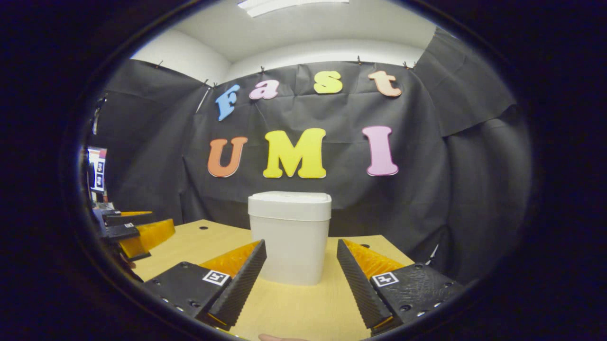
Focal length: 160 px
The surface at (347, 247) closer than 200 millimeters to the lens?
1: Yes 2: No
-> 1
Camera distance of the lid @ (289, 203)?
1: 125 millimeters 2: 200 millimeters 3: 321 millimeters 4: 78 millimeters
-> 3
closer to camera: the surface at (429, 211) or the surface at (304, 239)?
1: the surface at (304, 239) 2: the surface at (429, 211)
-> 1
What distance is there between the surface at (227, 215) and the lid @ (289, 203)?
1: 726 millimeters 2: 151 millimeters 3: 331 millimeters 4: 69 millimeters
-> 1
